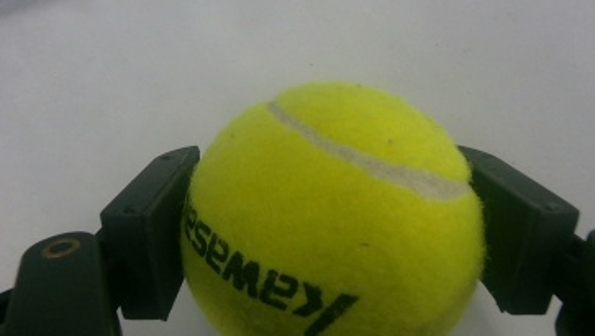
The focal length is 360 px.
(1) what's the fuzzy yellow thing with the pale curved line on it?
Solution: a tennis ball
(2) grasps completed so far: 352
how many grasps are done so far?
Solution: 352 grasps
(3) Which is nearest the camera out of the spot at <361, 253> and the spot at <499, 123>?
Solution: The spot at <361, 253>.
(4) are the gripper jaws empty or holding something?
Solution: holding something
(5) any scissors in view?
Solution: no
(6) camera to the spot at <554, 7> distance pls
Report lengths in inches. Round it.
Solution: About 5in.
